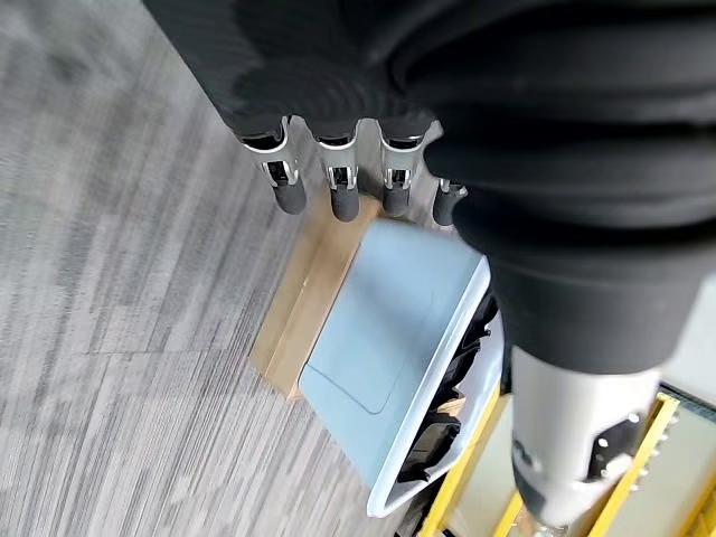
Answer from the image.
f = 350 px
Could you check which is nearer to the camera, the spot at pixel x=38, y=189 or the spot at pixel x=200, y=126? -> Measured from the camera, the closer of the spot at pixel x=38, y=189 and the spot at pixel x=200, y=126 is the spot at pixel x=38, y=189.
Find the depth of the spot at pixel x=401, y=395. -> The camera is separated from the spot at pixel x=401, y=395 by 529 mm.
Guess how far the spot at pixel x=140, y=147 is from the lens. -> The depth of the spot at pixel x=140, y=147 is 469 mm.
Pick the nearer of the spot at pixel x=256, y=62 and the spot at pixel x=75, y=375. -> Between the spot at pixel x=75, y=375 and the spot at pixel x=256, y=62, the nearer to the camera turns out to be the spot at pixel x=256, y=62.
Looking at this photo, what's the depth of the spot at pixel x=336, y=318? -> The picture puts the spot at pixel x=336, y=318 at a depth of 637 mm.
